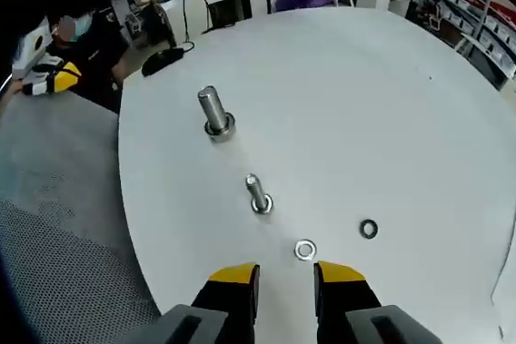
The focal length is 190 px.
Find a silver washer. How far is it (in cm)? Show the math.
Pixel: (306, 250)
Edge pixels: (293, 250), (316, 250)
Span in pixels = 316 - 293 = 23 px
True span: about 2.0 cm
Distance = focal length * true span / span in pixels = 190 * 2.0 / 23 = 16.5 cm
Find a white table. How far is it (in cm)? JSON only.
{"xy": [411, 109], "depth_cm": 23.6}
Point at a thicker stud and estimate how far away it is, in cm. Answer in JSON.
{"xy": [215, 113], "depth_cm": 18.3}
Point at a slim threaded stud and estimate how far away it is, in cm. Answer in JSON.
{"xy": [258, 192], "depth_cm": 14.3}
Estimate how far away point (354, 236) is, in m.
0.165
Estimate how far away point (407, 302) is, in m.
0.129
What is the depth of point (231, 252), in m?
0.163
